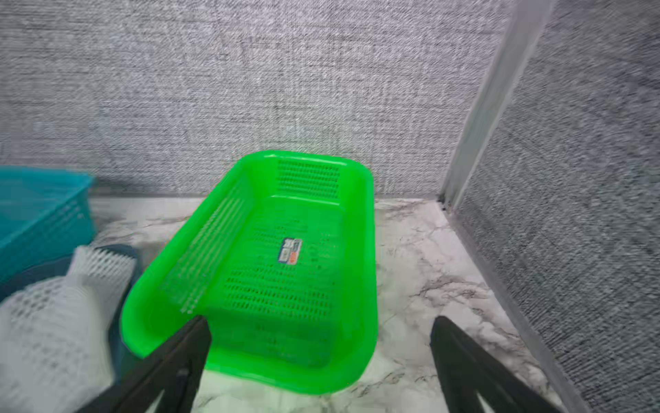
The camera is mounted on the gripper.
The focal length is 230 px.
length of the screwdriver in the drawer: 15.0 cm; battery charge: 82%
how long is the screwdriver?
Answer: 15.0 cm
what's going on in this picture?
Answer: a gripper is reaching over a marble-look surface with a bright green plastic basket holding one small item, next to some blue containers and a blurry white thing, with grey fabric panels behind.
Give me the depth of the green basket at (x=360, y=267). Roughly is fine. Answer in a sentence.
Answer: The green basket at (x=360, y=267) sits 0.30 meters from the camera.
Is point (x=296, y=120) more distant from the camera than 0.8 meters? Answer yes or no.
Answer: no
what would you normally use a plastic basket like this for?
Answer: holding or sorting small items
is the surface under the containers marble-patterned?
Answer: yes, it is
